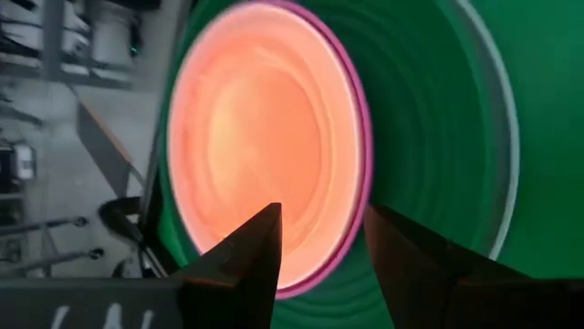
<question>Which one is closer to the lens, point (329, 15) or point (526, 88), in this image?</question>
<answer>Point (526, 88)</answer>
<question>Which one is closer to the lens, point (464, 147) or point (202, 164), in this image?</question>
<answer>Point (464, 147)</answer>
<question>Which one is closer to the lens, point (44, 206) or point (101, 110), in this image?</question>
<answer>Point (101, 110)</answer>
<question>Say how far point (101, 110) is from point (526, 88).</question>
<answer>3212 mm</answer>
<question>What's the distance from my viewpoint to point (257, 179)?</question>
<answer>200 mm</answer>
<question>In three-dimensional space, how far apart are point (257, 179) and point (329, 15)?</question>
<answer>116 mm</answer>
